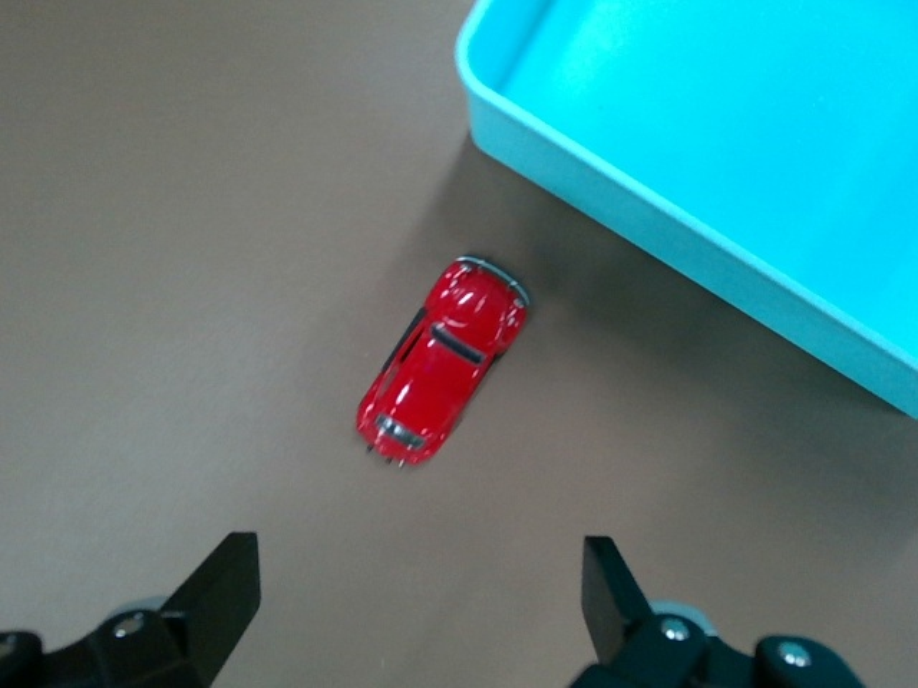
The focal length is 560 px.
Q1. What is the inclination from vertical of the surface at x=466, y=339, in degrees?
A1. 81 deg

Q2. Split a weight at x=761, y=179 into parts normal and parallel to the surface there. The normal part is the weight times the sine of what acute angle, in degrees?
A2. 89 deg

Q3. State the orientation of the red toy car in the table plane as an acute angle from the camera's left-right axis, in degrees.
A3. 56 deg

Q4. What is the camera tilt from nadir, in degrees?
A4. 7 deg

